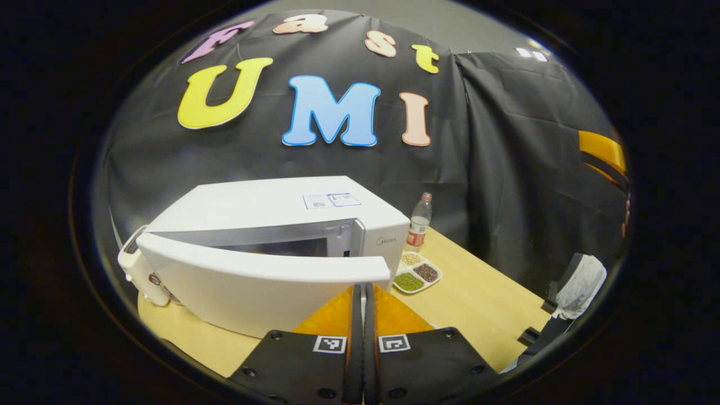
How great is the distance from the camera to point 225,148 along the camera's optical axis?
422mm

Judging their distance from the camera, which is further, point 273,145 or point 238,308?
point 273,145

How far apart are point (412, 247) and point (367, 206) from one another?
1.212 ft

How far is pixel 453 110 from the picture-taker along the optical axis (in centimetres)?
75.8

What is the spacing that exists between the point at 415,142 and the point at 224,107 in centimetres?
77.4

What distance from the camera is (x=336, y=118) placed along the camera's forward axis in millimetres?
565

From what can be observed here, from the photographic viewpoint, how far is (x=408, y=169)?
76.0cm

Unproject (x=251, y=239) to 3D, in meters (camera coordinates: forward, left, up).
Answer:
(0.200, 0.140, -0.048)

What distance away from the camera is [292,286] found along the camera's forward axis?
128 mm

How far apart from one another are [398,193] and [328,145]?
0.378 m

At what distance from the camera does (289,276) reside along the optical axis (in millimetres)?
127

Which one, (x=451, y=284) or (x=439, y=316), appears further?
(x=451, y=284)

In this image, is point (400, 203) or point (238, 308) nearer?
point (238, 308)

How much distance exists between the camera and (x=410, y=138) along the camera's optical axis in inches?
28.23

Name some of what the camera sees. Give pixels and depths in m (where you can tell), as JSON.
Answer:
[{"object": "white divided plate", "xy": [418, 273], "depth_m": 0.480}, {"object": "white microwave", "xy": [264, 205], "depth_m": 0.262}, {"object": "pale sleeve", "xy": [585, 281]}, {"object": "wooden table", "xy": [478, 304], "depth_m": 0.353}, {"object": "red label", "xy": [415, 238], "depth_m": 0.565}, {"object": "white appliance", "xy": [138, 270]}]

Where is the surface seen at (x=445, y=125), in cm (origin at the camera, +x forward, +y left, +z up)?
(77.5, -44.6, 48.2)

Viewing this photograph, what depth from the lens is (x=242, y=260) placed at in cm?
12.9

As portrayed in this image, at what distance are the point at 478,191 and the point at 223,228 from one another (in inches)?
40.92
